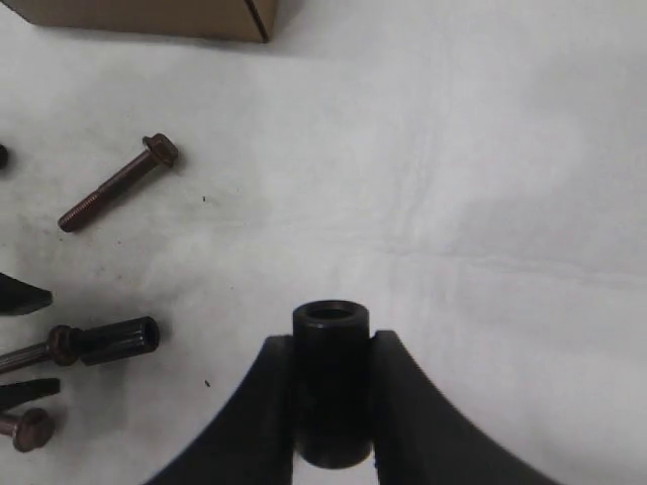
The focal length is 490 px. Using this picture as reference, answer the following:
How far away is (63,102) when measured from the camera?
282mm

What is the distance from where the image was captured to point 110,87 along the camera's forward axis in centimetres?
27.9

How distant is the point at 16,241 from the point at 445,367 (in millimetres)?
234

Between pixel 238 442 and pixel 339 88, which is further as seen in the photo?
pixel 339 88

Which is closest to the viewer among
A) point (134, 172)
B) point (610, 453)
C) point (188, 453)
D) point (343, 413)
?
point (188, 453)

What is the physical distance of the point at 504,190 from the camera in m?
0.24

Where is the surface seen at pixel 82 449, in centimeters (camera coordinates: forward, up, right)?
(25.0, -11.3, -12.1)

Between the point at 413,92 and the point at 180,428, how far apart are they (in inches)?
8.07

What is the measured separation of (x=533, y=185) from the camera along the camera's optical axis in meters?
0.24

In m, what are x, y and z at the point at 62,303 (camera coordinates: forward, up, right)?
(0.263, -0.043, -0.138)

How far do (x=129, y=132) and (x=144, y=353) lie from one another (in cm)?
11.8

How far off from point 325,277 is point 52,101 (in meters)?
0.18

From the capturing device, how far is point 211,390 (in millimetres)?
246

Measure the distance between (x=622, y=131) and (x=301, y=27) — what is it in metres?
0.17

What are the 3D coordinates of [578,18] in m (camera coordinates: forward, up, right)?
(0.254, 0.102, 0.128)

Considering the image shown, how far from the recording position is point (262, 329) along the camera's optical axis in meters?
0.25

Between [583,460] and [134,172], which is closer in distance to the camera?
[583,460]

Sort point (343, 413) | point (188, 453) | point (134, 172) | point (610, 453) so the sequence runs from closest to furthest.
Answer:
point (188, 453)
point (343, 413)
point (610, 453)
point (134, 172)

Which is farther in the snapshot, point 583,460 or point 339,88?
point 339,88

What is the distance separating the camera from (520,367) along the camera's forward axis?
231 mm

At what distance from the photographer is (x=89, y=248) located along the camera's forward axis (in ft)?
0.87

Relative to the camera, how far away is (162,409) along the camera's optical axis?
0.25 metres
